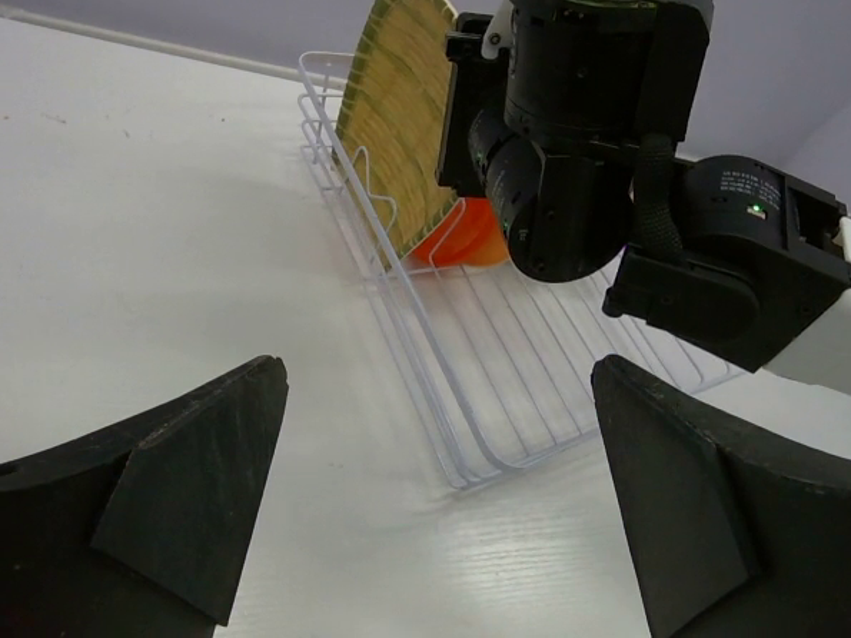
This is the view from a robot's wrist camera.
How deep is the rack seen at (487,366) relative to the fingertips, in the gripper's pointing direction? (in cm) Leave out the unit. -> 19.4
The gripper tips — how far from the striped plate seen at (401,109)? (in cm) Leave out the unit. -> 33.6
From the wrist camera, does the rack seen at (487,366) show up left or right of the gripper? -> right
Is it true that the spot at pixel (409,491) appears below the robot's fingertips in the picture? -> yes
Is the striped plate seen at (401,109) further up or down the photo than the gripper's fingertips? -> up
